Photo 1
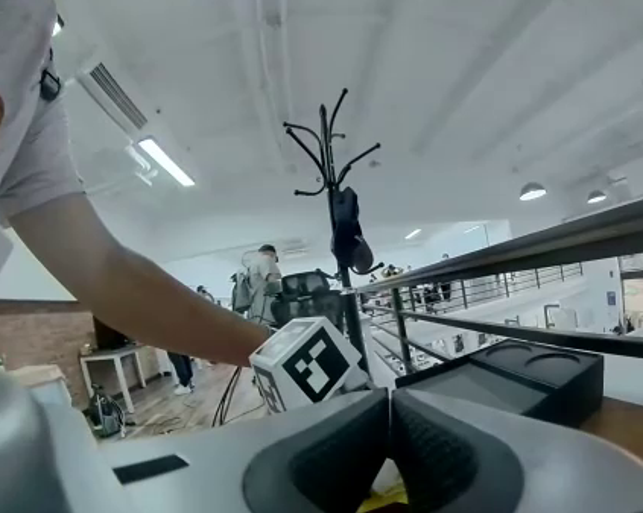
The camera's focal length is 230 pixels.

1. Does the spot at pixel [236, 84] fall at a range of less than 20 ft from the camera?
Yep.
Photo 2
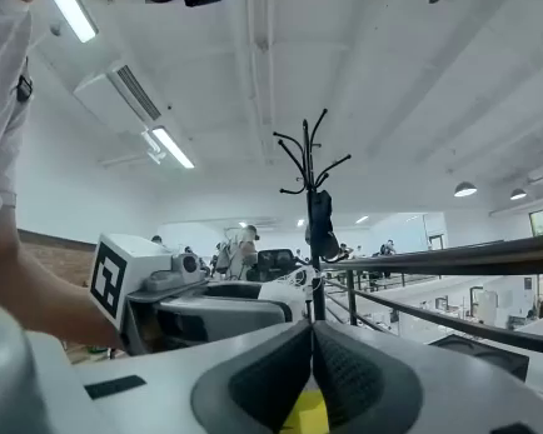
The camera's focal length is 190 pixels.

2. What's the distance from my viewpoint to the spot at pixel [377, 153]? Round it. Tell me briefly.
15 ft, roughly.
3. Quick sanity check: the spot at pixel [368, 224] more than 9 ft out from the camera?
Yep.
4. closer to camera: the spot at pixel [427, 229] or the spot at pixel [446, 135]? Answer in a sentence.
That's the spot at pixel [446, 135].
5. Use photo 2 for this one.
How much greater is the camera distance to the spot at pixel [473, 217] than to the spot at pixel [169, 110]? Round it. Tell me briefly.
3 ft.
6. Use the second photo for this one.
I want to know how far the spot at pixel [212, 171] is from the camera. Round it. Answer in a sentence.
I'd say 16 ft.
